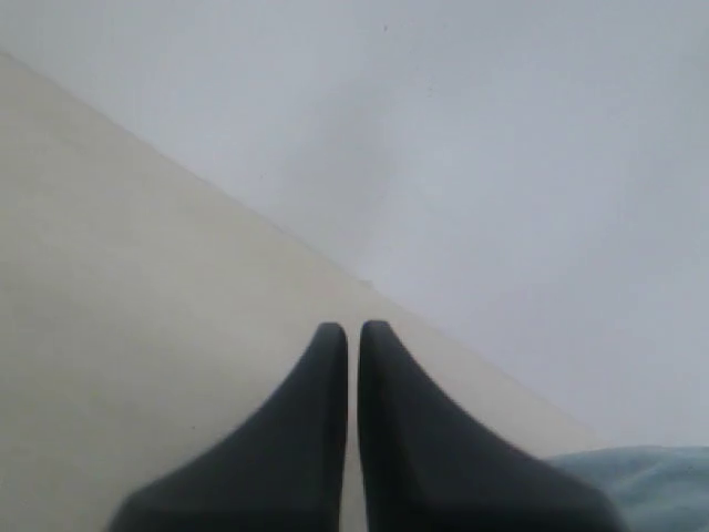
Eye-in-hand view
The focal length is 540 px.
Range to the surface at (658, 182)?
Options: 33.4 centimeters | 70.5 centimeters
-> 70.5 centimeters
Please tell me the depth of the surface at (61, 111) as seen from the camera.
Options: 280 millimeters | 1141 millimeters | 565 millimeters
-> 565 millimeters
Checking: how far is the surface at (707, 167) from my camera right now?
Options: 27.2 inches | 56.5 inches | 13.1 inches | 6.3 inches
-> 27.2 inches
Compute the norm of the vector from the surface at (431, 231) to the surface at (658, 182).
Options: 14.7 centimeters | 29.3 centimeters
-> 29.3 centimeters
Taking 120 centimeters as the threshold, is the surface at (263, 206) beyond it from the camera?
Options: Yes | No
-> No
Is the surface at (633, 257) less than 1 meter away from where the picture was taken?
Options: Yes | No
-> Yes
